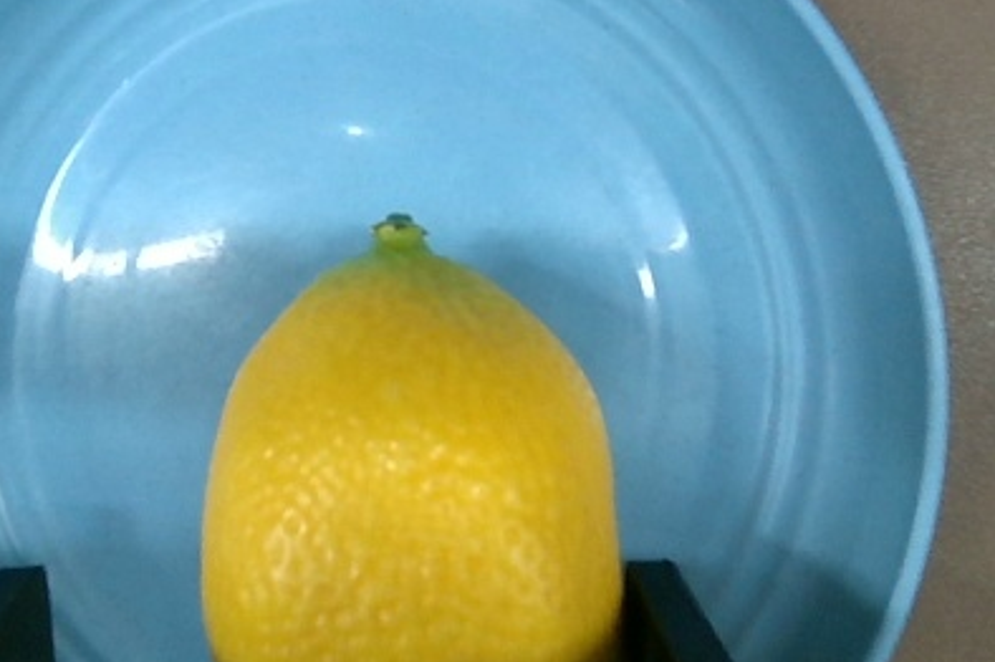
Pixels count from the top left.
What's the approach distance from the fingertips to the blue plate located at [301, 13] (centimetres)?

3.4

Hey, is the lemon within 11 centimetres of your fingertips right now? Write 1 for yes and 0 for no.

1

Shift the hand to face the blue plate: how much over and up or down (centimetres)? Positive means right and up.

-0.9, +9.6

